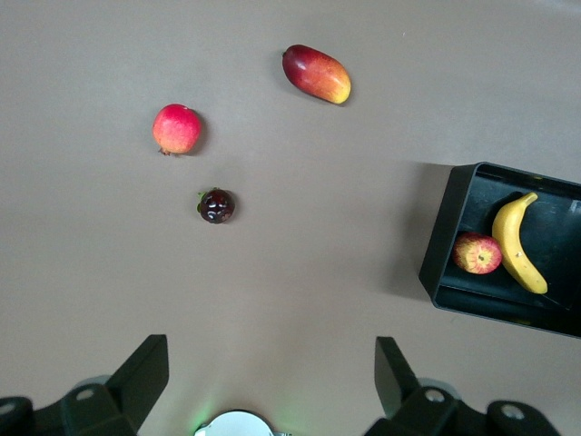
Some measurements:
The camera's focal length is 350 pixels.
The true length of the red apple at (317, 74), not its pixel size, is 4.7 in.
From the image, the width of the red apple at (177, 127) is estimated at 2.9 in.
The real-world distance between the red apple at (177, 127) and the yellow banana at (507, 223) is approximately 22.7 in.
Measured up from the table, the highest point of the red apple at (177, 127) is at 2.9 in.
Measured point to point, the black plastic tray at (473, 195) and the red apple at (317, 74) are 13.9 in apart.
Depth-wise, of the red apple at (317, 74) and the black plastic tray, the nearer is the red apple.
